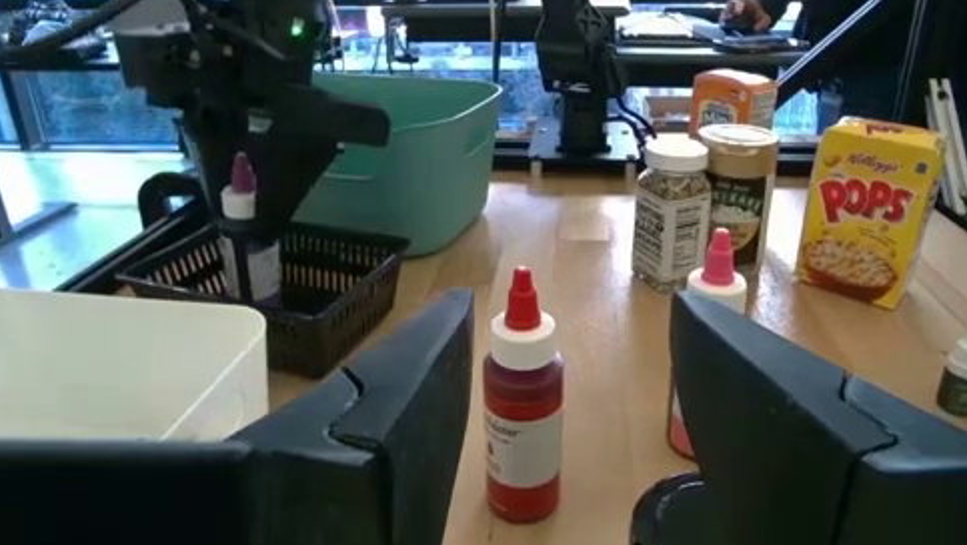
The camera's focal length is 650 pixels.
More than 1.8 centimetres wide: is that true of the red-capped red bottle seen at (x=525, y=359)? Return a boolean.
true
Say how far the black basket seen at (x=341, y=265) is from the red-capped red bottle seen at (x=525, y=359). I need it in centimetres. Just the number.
24.6
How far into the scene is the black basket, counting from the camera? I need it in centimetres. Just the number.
47.3
